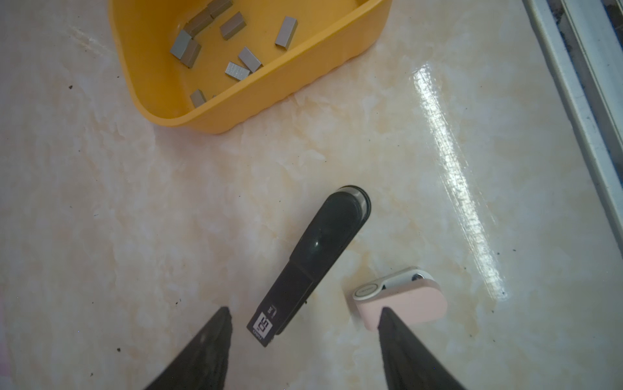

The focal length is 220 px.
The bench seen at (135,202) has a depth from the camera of 26.7 cm.
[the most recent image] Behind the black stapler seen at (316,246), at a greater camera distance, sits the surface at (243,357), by 6.8 cm.
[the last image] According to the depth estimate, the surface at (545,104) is 17.0 cm from the camera.
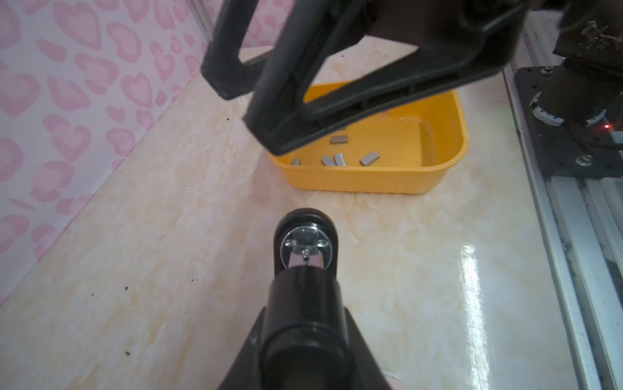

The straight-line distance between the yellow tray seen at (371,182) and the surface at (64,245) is 52.5 cm.
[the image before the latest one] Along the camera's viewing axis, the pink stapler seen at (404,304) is 15.6 cm out.
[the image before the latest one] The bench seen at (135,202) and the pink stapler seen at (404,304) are 30.7 cm apart.
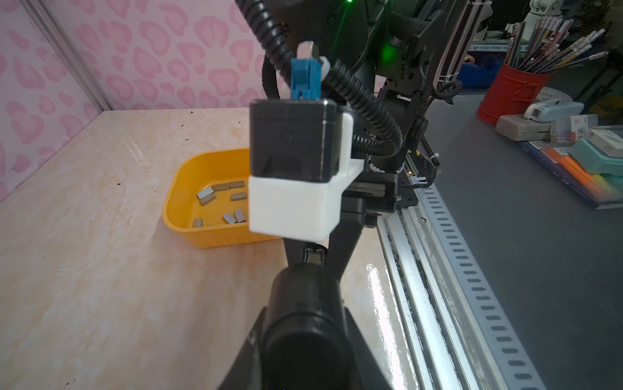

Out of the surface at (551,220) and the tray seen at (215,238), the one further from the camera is the surface at (551,220).
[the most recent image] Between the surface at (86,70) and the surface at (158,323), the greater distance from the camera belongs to the surface at (86,70).
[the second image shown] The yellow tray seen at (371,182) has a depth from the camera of 27.5 cm.
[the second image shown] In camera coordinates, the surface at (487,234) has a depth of 24.5 cm.
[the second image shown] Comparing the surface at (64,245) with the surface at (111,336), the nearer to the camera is the surface at (111,336).
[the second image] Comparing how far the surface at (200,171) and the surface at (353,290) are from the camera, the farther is the surface at (200,171).
